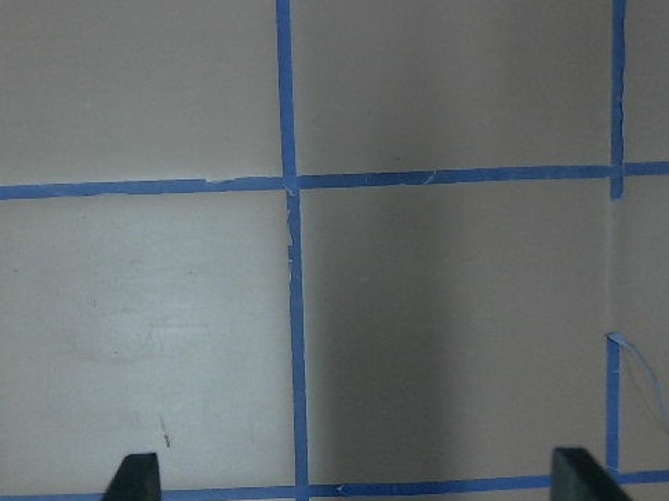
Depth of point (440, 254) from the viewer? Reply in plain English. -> Along the camera's viewing axis, point (440, 254) is 488 mm out.
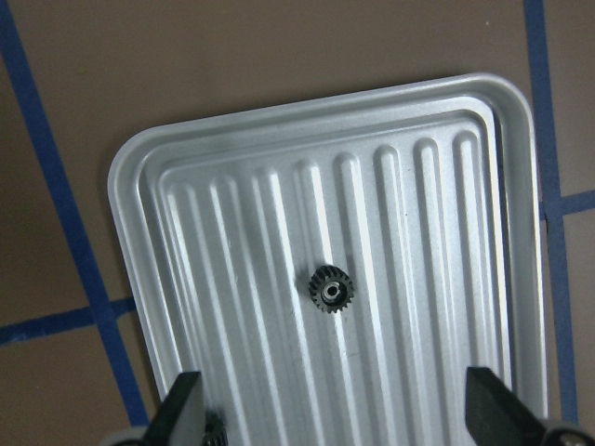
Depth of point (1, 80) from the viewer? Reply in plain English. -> Along the camera's viewing axis, point (1, 80) is 192 mm out.
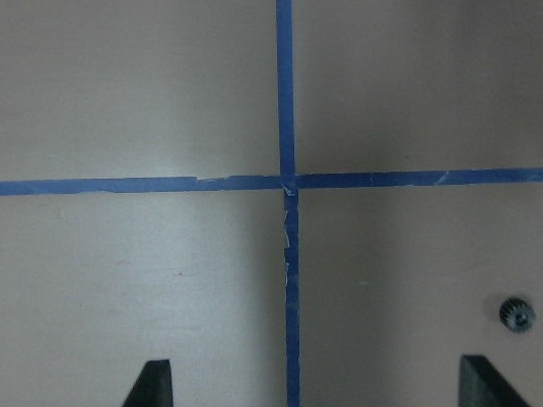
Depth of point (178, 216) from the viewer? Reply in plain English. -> Along the camera's viewing axis, point (178, 216) is 329 mm out.
